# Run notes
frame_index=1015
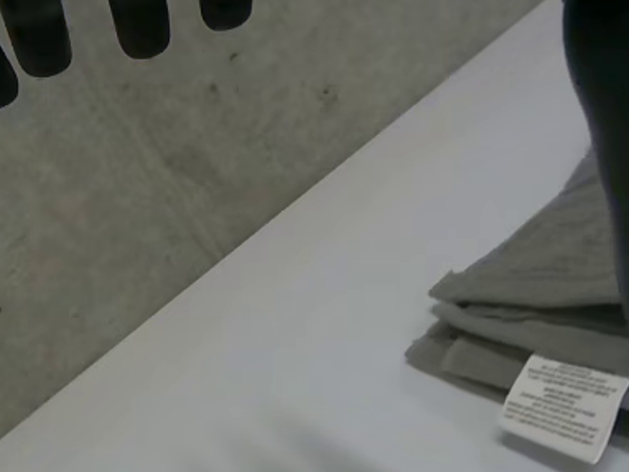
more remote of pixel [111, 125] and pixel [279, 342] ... pixel [111, 125]
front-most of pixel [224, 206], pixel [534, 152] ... pixel [534, 152]
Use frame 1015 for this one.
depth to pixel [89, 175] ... 621 mm
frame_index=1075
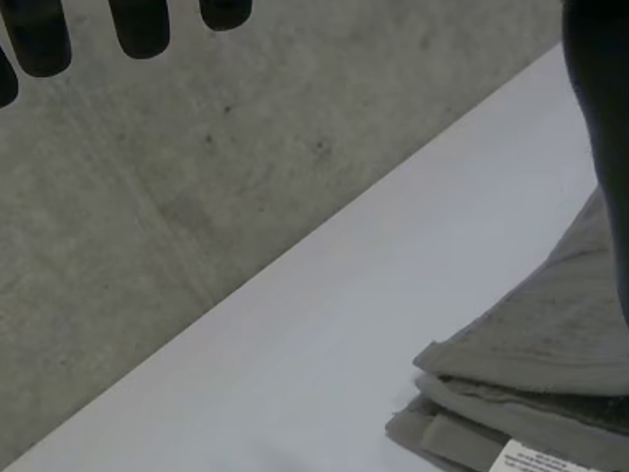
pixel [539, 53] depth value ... 922 mm
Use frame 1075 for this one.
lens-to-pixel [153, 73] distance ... 656 mm
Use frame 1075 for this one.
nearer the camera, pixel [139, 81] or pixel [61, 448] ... pixel [61, 448]
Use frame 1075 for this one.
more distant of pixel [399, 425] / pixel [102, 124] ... pixel [102, 124]
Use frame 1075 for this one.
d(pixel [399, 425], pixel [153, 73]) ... 458 mm
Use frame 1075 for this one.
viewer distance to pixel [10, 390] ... 588 mm
